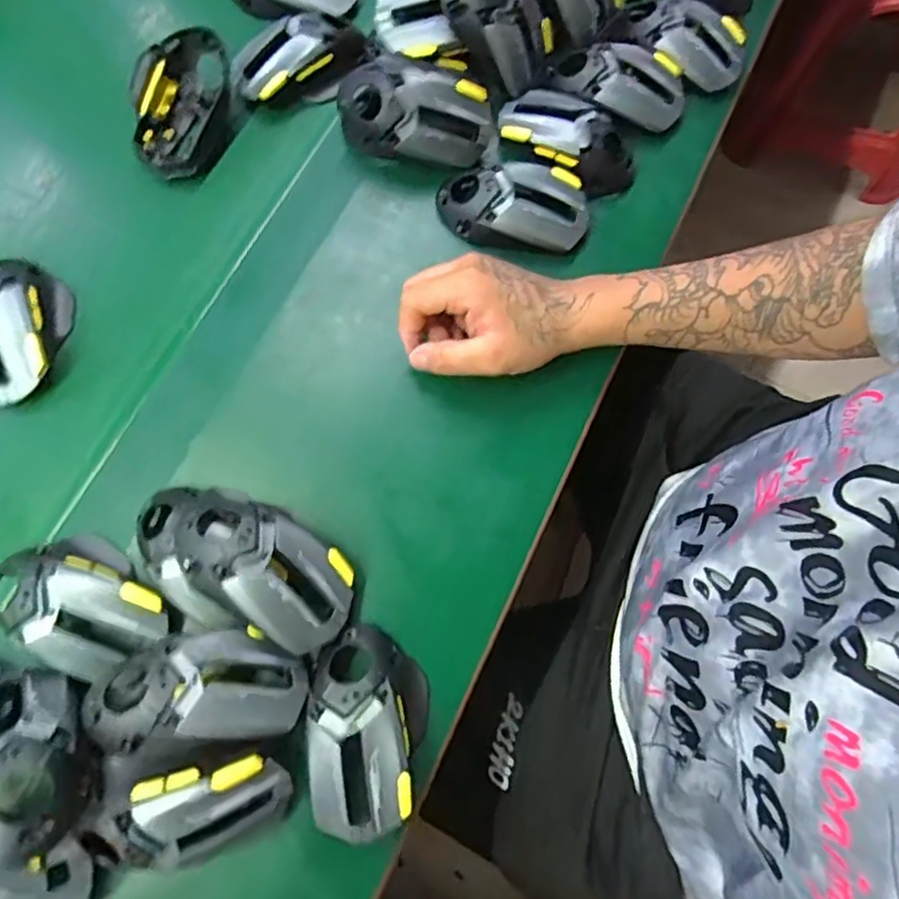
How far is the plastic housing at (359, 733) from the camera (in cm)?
42.0
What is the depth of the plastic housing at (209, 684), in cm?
39.2
